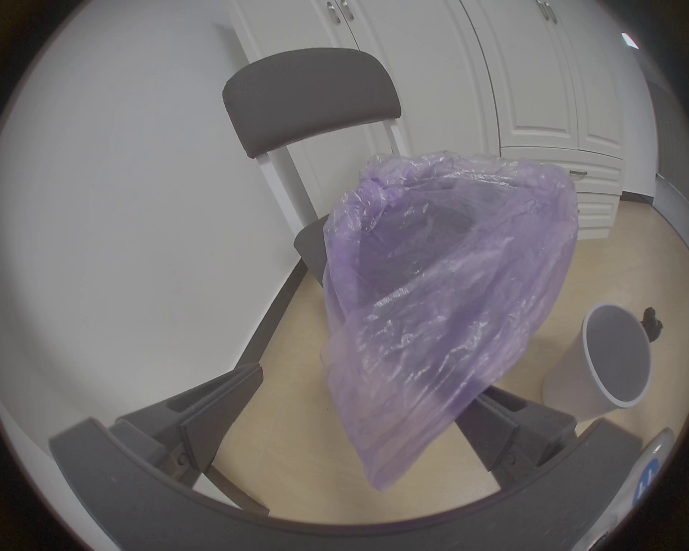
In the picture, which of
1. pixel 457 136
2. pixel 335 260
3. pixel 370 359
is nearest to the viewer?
pixel 370 359

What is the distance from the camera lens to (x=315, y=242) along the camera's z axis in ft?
0.967

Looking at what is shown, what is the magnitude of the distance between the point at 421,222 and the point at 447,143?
0.594 metres

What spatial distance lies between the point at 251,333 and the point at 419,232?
2.416 ft

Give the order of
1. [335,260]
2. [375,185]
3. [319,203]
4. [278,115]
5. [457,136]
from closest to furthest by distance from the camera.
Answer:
1. [335,260]
2. [375,185]
3. [278,115]
4. [457,136]
5. [319,203]

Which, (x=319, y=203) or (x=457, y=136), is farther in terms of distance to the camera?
(x=319, y=203)

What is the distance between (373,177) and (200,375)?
2.385ft

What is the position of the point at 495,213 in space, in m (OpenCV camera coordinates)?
(0.138, -0.057, 0.136)

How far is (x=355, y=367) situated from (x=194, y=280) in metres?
0.645

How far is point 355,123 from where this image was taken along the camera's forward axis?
34.0cm

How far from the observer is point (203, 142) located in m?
0.503

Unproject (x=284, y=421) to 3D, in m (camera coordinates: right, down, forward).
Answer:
(-0.188, 0.454, 0.473)

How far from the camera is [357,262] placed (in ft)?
0.569

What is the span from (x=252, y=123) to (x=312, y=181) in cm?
50.7

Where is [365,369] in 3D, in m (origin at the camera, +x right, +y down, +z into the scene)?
(0.010, 0.044, 0.081)

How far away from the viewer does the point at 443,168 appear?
0.242m

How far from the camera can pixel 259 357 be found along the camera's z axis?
0.692 m

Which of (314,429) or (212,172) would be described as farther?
(212,172)

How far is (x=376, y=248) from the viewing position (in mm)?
184

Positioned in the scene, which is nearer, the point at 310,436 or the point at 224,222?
the point at 310,436

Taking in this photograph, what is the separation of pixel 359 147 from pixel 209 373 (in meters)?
0.960

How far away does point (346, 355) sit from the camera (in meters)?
0.092

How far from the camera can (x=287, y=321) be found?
82.3cm
